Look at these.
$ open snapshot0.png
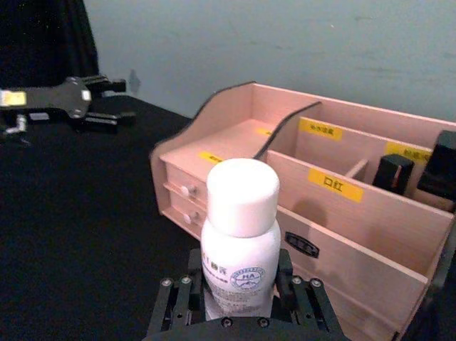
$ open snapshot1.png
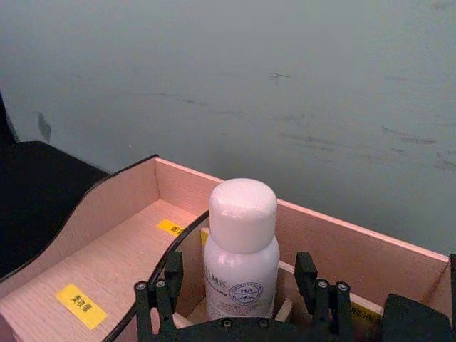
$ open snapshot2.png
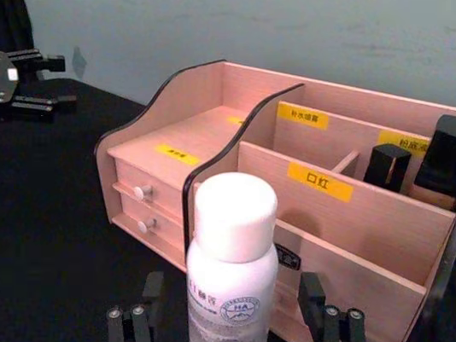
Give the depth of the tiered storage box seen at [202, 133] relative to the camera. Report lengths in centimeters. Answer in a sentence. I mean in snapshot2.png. The tiered storage box seen at [202, 133] lies at roughly 34.9 cm from the camera.
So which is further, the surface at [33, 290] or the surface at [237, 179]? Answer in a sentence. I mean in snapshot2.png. In terms of distance to the camera, between the surface at [33, 290] and the surface at [237, 179] the larger belongs to the surface at [33, 290].
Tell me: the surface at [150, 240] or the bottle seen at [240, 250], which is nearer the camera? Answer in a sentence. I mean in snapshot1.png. Of the surface at [150, 240] and the bottle seen at [240, 250], the one in front from the camera's view is the bottle seen at [240, 250].
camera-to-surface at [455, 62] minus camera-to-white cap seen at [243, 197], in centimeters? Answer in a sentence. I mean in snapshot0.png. The range offset of the surface at [455, 62] beyond the white cap seen at [243, 197] is 19.7 cm.
